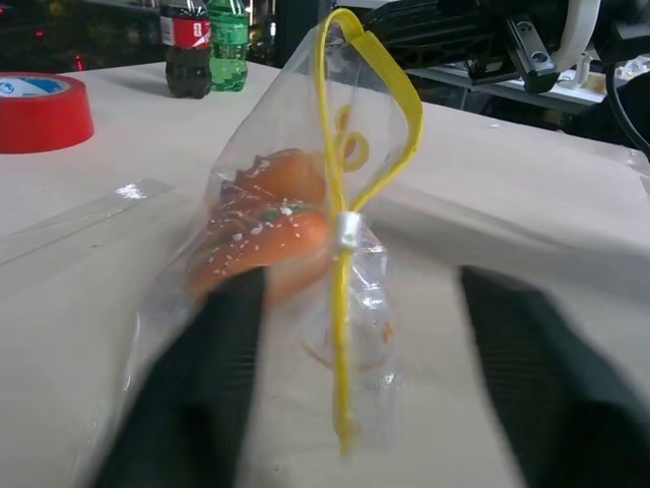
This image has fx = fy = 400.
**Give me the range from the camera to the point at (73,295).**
Around 20.4 cm.

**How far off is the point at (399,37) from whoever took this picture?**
About 20.2 cm.

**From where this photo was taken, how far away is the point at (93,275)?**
Depth: 22.0 cm.

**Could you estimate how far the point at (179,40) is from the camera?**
The point at (179,40) sits about 49.0 cm away.

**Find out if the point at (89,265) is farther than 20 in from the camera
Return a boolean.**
false

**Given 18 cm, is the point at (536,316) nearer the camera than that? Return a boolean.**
true

